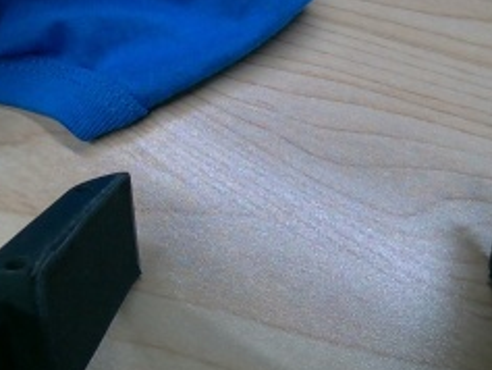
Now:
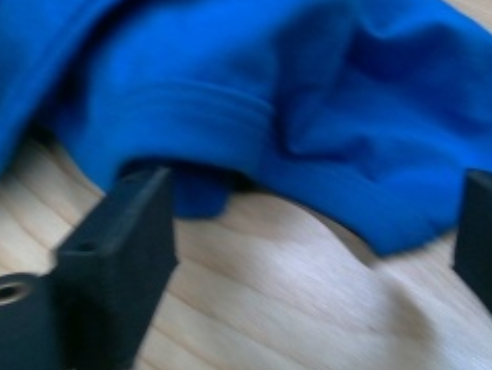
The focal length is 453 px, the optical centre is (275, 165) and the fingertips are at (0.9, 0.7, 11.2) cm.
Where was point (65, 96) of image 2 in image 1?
out of view
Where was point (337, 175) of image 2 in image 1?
[47, 69]
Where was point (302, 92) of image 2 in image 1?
out of view
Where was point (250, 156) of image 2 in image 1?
out of view
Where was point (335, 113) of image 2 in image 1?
[37, 4]
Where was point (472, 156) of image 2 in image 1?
[186, 23]
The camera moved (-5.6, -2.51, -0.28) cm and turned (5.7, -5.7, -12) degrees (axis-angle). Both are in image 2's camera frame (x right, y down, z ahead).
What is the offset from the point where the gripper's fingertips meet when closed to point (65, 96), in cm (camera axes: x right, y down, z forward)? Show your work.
Match in image 1: out of view, so can't triangulate
Depth ≈ 13.5 cm
Right of the camera = (x − centre x) × depth ÷ focal length = (65 − 275) × 13.5 ÷ 453 = -6.3 cm
Down from the camera = (y − centre y) × depth ÷ focal length = (96 − 165) × 13.5 ÷ 453 = -2.1 cm
Offset = (right, down, depth) − fingertips = (-6.3, -2.1, 13.5) − (0.9, 0.7, 11.2) = (-7.2, -2.8, 2.3) cm
Would closing now pinch that exact spot? no
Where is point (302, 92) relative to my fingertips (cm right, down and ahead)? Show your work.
Match in image 1: out of view, so can't triangulate
Depth ≈ 12.6 cm
Right of the camera = (x − centre x) × depth ÷ focal length = (302 − 275) × 12.6 ÷ 453 = 0.8 cm
Down from the camera = (y − centre y) × depth ÷ focal length = (92 − 165) × 12.6 ÷ 453 = -2.0 cm
Offset = (right, down, depth) − fingertips = (0.8, -2.0, 12.6) − (0.9, 0.7, 11.2) = (-0.1, -2.7, 1.4) cm
Would closing now pinch that exact spot? no
